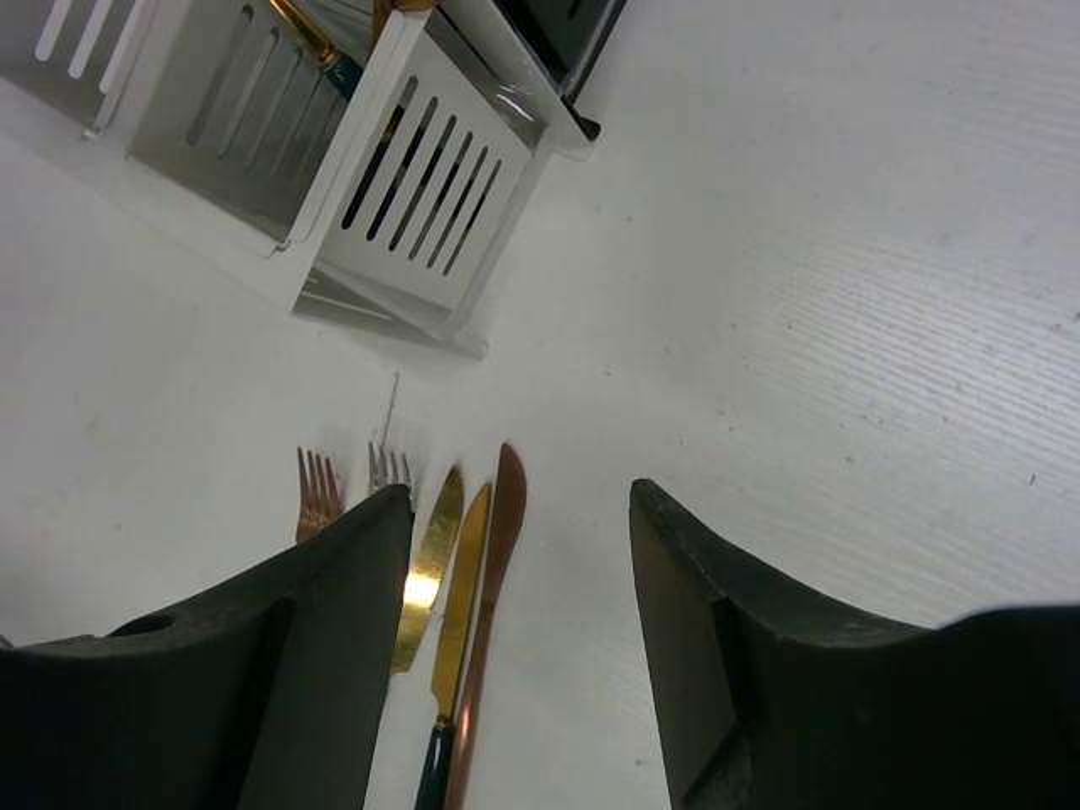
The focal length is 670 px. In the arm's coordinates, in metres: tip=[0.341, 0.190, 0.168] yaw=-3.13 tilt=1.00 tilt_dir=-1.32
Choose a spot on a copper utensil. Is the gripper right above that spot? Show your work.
Copper utensil: pixel (508, 507)
Where the gripper would land: (652, 481)
Error right in the image ≈ -0.066 m
Error up in the image ≈ -0.010 m
Image right, in the arm's axes = (cos(yaw), sin(yaw)) = (cos(-3.13), sin(-3.13)) = (-1.000, -0.012)
Image up, in the arm's axes = (-sin(yaw), cos(yaw)) = (0.012, -1.000)
Move = error right × image right + error up × image up = -0.066 × (-1.000, -0.012) + (-0.010) × (0.012, -1.000) = (0.066, 0.011) m
New position = tip + move = (0.341, 0.190) + (0.066, 0.011) = (0.407, 0.201) m
Distance to move = √(0.066² + 0.011²) = 0.067 m
Lined up (within 0.02 m)? 0.067 ≥ 0.02, so no
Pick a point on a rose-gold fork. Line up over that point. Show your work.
Rose-gold fork: pixel (321, 498)
Where the gripper would land: (652, 481)
Error right in the image ≈ -0.171 m
Error up in the image ≈ -0.007 m
Image right, in the arm's axes = (cos(yaw), sin(yaw)) = (cos(-3.13), sin(-3.13)) = (-1.000, -0.012)
Image up, in the arm's axes = (-sin(yaw), cos(yaw)) = (0.012, -1.000)
Move = error right × image right + error up × image up = -0.171 × (-1.000, -0.012) + (-0.007) × (0.012, -1.000) = (0.171, 0.009) m
New position = tip + move = (0.341, 0.190) + (0.171, 0.009) = (0.512, 0.199) m
Distance to move = √(0.171² + 0.009²) = 0.171 m
Lined up before moving (within 0.02 m)? 0.171 ≥ 0.02, so no
